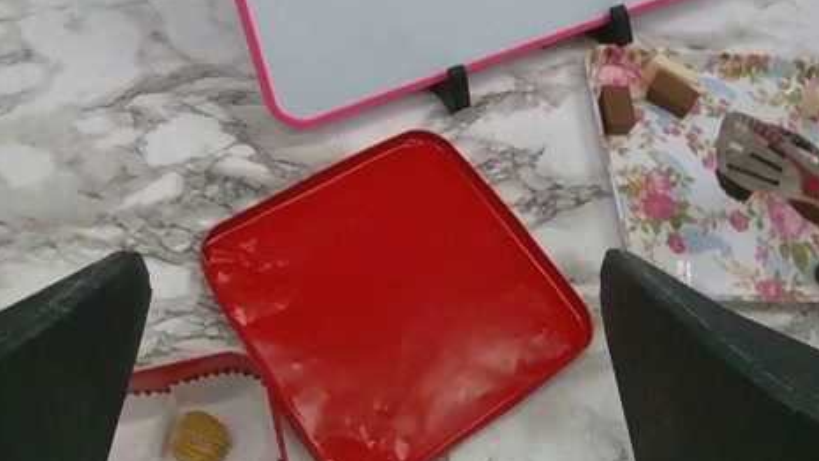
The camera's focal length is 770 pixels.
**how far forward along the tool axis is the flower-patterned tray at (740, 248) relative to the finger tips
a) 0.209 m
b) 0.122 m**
a

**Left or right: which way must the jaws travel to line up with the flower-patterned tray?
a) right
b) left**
a

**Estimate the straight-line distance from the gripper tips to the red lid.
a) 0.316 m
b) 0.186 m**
a

